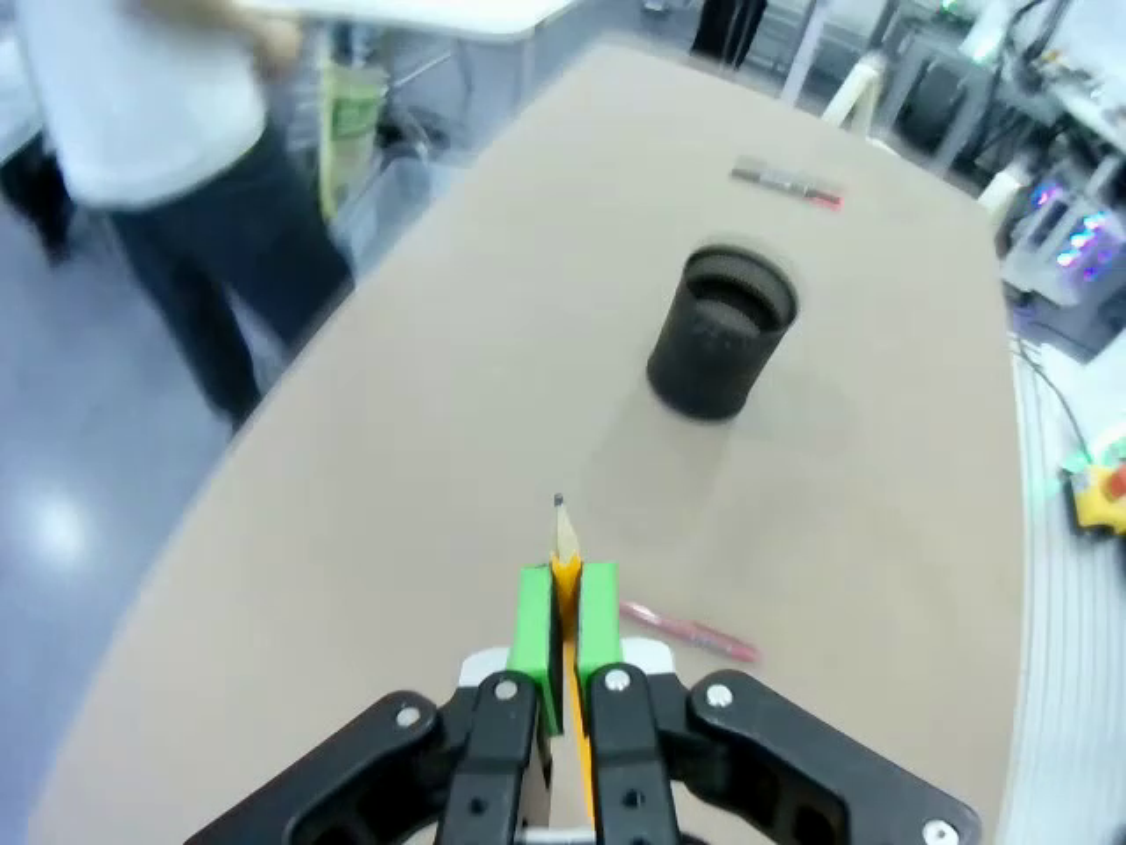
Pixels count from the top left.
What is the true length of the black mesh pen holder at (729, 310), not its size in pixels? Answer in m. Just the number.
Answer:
0.125
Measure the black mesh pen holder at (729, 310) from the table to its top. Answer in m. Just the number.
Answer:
0.100
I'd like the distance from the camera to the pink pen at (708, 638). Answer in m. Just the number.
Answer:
0.378
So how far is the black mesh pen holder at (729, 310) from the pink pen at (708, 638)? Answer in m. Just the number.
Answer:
0.234
